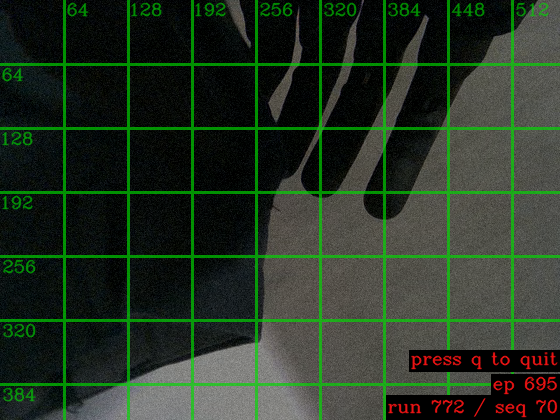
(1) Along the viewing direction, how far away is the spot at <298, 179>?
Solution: 59.5 centimeters
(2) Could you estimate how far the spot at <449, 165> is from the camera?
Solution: 52.8 centimeters
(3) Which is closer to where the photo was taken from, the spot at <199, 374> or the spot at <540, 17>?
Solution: the spot at <199, 374>
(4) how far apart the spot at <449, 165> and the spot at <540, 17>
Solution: 24.4 centimeters
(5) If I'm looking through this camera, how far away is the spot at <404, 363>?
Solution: 53.9 centimeters
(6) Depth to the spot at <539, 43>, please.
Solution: 49.7 centimeters
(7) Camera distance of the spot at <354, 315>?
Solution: 56.3 centimeters
